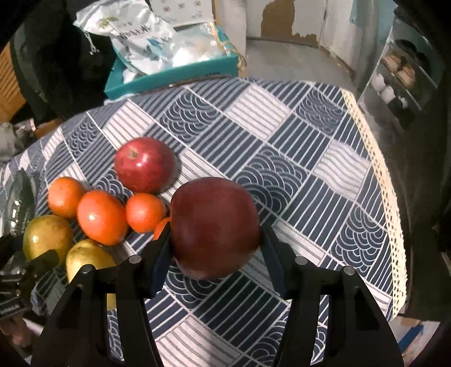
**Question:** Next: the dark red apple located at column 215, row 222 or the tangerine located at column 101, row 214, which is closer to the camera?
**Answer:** The dark red apple

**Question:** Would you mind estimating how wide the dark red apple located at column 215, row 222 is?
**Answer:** 5.2 cm

